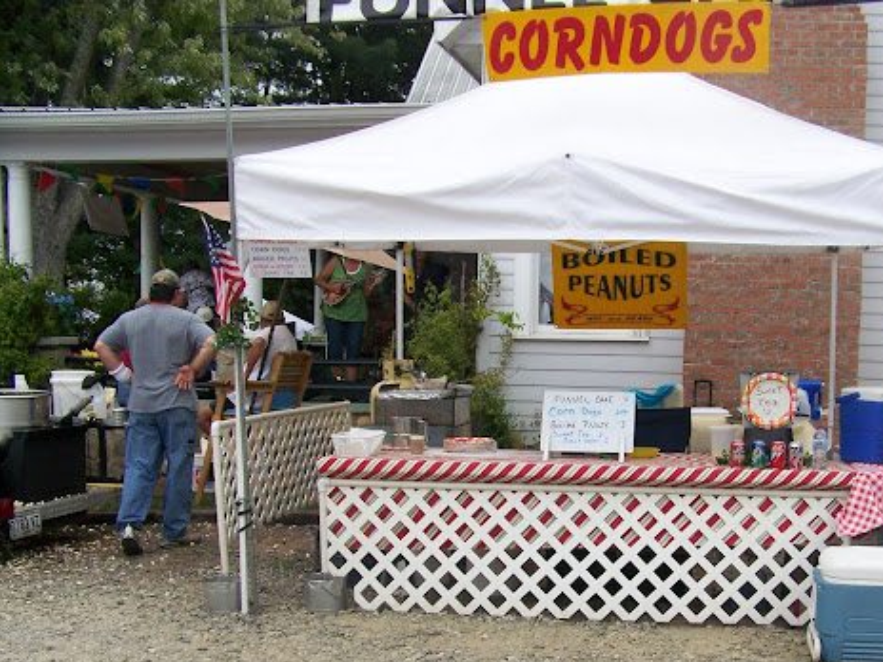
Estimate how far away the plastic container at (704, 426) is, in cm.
652.0
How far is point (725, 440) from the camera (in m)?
6.160
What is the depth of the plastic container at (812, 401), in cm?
709.4
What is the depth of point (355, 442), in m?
6.018
